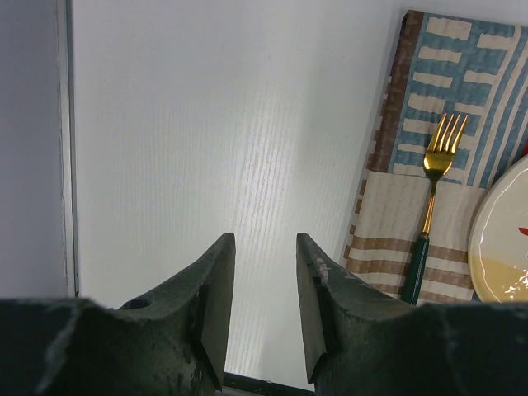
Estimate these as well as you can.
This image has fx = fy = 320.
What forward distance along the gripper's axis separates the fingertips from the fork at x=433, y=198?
10.1 cm.
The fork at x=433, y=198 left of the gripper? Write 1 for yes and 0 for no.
0
